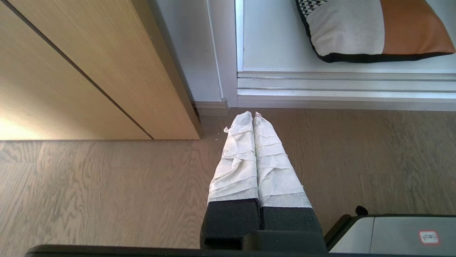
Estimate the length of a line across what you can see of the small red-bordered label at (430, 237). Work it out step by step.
Real size ≈ 3.3 cm
Opposite edges: (419, 237), (438, 237)
Size in pixels = 438 − 419 = 19 px
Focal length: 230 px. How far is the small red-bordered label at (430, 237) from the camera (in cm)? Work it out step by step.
Depth = focal length × real size ÷ size in pixels = 230 × 3.3 ÷ 19 = 39.9 cm
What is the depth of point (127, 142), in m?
0.77
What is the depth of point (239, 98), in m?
0.77
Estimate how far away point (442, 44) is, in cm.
67.9
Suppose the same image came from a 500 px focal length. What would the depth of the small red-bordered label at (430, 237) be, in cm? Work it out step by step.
Depth = focal length × real size ÷ size in pixels = 500 × 3.3 ÷ 19 = 86.8 cm
